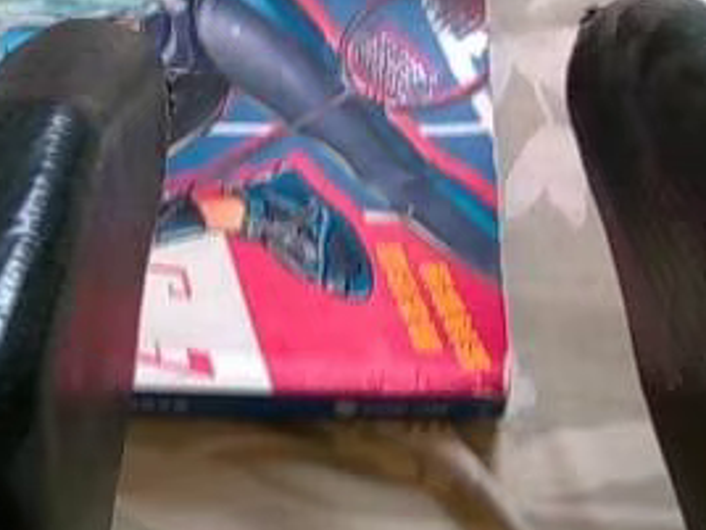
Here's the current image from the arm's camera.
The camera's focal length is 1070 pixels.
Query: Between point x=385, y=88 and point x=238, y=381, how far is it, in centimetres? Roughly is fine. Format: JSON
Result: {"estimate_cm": 9}
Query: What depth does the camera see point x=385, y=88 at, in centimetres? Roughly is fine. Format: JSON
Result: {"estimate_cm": 27}
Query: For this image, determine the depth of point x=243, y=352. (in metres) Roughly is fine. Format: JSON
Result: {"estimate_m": 0.23}
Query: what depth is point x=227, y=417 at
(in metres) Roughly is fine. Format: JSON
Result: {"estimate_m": 0.23}
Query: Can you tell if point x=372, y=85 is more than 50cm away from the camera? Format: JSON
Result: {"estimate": false}
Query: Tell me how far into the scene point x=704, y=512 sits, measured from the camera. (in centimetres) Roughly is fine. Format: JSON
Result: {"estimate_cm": 8}
